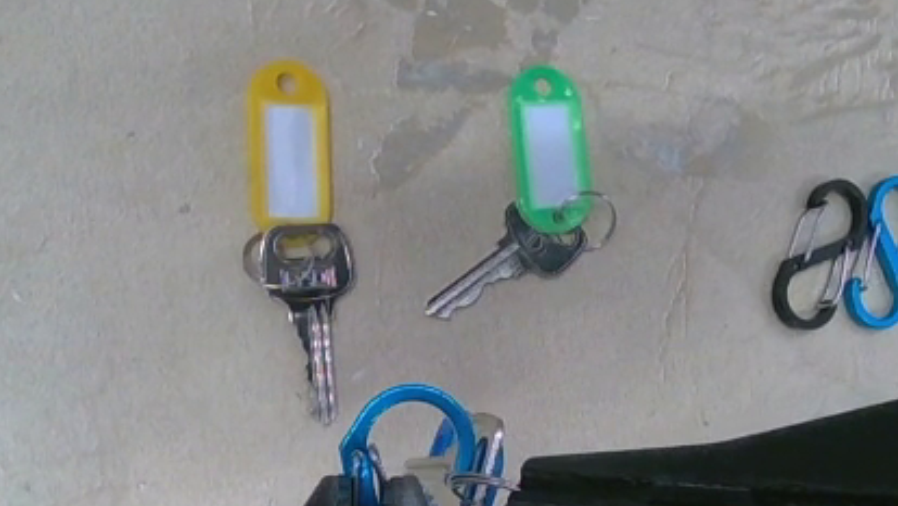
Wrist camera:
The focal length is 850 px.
Across the image, toward the green-tagged key near (x=549, y=157), which way does the yellow-tagged key near (x=289, y=107) need to go? Left or right?
(A) right
(B) left
A
With fingers that open to 0.04 m, is the yellow-tagged key near (x=289, y=107) narrow enough for the gripper to close around it?
(A) No
(B) Yes
B
